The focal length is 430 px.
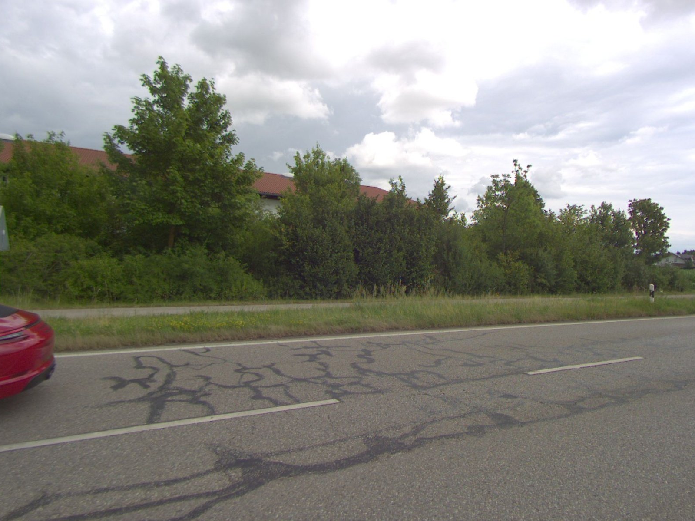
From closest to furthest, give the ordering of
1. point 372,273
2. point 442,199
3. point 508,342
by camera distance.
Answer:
1. point 508,342
2. point 372,273
3. point 442,199

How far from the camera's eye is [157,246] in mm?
17553

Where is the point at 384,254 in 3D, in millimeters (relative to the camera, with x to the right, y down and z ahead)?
(1621, -260, 18789)

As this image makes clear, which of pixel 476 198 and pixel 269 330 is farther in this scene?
pixel 476 198

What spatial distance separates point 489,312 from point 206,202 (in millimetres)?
11394

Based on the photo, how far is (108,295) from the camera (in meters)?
14.0

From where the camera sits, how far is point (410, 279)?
62.6 feet

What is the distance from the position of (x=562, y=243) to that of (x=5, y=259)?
24892 millimetres

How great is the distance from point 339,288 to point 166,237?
270 inches

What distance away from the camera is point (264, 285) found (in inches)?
659

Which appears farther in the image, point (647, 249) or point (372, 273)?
point (647, 249)

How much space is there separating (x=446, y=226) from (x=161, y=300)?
14.5 meters

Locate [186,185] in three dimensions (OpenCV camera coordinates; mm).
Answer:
(-5674, -2542, 15306)

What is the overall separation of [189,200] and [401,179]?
39.9 feet

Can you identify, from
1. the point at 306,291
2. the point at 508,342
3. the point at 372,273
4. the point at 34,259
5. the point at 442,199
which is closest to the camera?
the point at 508,342

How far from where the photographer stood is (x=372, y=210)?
1894 centimetres

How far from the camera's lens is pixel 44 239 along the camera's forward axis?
13746 mm

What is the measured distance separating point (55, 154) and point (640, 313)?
21.9m

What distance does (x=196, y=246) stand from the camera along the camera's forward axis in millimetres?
15035

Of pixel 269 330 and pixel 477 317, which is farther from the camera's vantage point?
pixel 477 317

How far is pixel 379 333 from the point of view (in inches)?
340

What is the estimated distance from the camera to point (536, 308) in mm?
12515

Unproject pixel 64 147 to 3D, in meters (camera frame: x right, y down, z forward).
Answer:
(-11.19, -4.31, 17.36)
